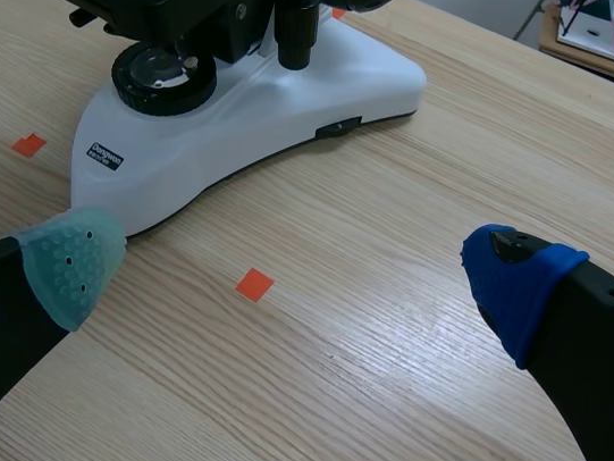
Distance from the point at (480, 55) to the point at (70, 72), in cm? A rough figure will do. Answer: 40 cm.
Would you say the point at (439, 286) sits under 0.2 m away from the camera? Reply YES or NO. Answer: NO.
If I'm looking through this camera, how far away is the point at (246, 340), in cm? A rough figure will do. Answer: 29 cm.
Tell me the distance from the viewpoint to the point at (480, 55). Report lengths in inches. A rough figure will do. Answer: 18 in.
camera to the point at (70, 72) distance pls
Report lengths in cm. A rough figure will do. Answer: 40 cm.
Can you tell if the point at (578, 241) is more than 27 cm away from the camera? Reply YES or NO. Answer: YES.
